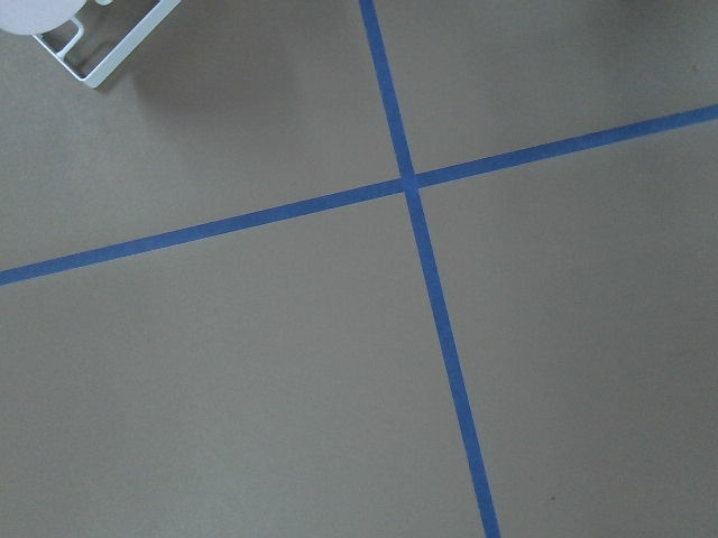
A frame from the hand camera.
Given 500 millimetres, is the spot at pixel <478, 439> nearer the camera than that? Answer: yes
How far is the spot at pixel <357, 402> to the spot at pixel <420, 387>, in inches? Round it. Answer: 2 inches
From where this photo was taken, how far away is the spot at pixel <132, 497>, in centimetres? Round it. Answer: 37 centimetres
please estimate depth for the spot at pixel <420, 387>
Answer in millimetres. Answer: 356 millimetres
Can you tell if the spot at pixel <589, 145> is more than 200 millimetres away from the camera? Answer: yes
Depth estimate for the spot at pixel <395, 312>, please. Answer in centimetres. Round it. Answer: 36 centimetres
